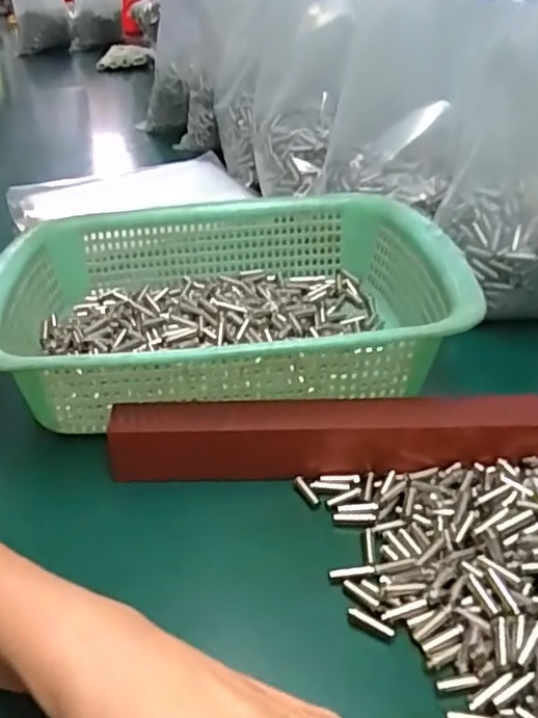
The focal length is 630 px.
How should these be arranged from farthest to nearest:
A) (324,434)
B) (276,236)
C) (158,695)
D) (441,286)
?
(276,236)
(441,286)
(324,434)
(158,695)

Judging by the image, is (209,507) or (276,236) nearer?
(209,507)

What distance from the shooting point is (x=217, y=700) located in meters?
0.183

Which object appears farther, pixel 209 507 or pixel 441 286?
pixel 441 286

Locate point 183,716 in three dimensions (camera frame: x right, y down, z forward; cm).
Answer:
(-2.4, 10.0, 17.4)

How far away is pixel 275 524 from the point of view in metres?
0.347

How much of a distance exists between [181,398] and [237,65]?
55.0cm

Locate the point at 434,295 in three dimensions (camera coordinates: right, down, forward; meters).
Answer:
(0.104, -0.040, 0.415)

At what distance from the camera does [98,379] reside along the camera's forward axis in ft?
1.138

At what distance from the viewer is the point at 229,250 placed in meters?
0.523

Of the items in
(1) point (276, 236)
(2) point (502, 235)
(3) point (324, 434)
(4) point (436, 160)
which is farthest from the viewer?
(4) point (436, 160)

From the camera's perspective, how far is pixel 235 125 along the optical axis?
0.766 metres

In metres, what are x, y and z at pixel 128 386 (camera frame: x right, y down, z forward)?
(-0.080, 0.015, 0.352)

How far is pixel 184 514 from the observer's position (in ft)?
1.178

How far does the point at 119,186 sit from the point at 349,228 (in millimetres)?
306

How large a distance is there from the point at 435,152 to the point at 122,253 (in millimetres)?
318

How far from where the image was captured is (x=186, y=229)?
66.0 centimetres

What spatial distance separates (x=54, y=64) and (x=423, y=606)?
1639 mm

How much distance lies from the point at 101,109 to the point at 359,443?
51.40 inches

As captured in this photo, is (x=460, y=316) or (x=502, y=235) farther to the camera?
(x=502, y=235)

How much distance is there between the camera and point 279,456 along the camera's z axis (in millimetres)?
355

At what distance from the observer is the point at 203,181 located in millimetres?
747

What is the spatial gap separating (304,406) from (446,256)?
5.63 inches
